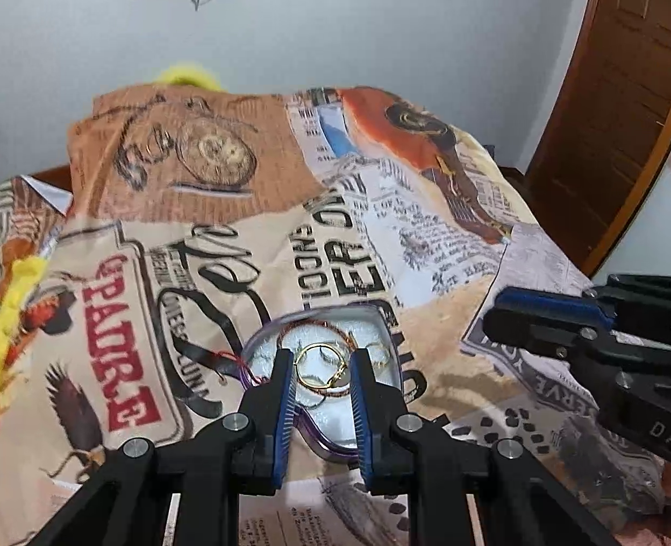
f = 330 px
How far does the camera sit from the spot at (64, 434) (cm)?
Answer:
Approx. 14.0 cm
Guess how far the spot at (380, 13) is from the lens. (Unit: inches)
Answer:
Approx. 41.4 in
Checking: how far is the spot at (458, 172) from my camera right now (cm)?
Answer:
Approx. 57.8 cm
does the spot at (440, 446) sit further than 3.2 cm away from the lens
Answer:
Yes
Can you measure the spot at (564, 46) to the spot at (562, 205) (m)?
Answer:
Approx. 1.052 m
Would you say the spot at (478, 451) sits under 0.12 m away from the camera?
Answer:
Yes
